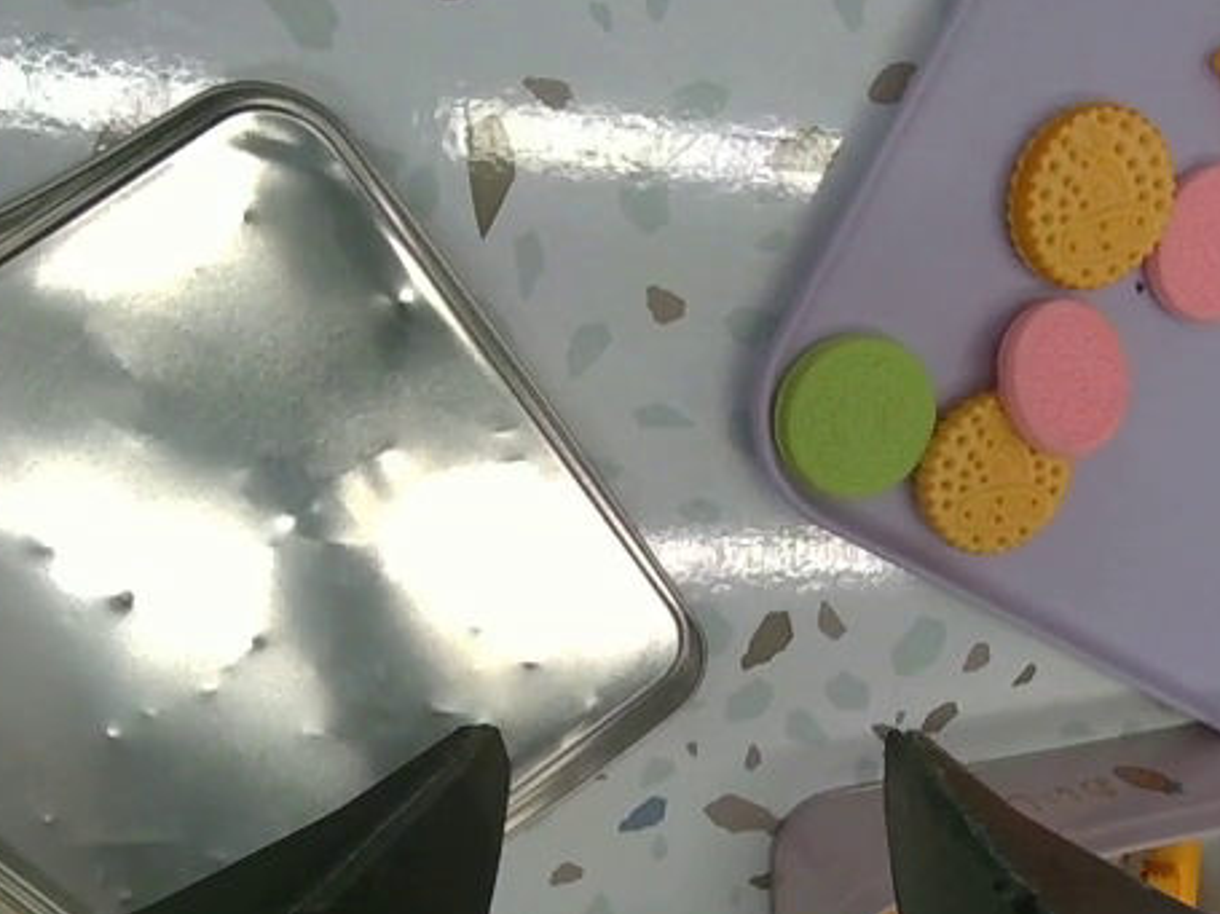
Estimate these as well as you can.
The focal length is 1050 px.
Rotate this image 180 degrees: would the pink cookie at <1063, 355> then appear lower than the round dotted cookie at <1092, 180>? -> no
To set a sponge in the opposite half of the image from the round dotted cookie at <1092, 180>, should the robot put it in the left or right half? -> left
